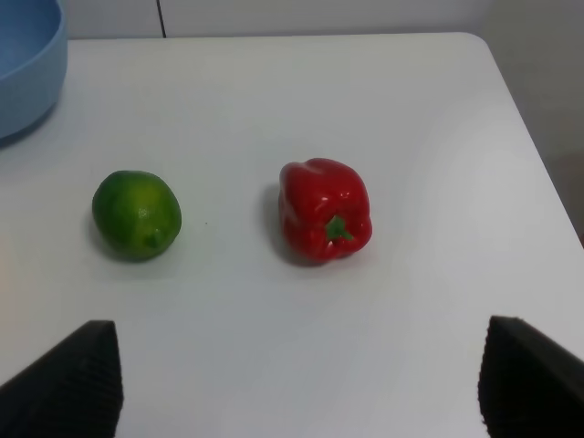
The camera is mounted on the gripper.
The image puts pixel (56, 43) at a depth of 48 centimetres.
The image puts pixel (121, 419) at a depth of 37 centimetres.
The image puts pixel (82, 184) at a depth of 50 centimetres.
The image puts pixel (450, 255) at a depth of 46 centimetres.
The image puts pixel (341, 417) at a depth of 37 centimetres.
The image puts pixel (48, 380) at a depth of 9 centimetres.
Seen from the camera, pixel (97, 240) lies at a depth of 47 centimetres.
